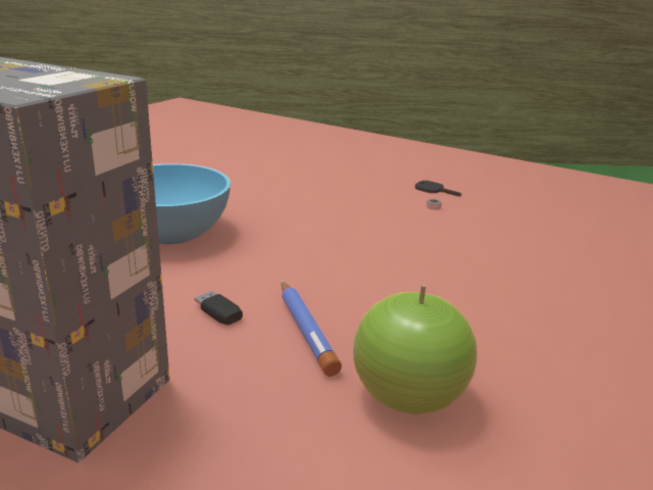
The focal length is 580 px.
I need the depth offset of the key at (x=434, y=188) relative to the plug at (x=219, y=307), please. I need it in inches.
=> 9.5 inches
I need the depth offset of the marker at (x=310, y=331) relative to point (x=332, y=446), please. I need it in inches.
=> 2.7 inches
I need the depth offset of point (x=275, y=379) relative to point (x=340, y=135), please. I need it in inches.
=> -18.6 inches
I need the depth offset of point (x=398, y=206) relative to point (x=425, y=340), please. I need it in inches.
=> 11.6 inches
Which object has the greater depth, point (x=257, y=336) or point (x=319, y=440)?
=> Point (x=257, y=336)
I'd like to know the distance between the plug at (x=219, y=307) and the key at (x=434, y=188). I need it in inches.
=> 12.5 inches
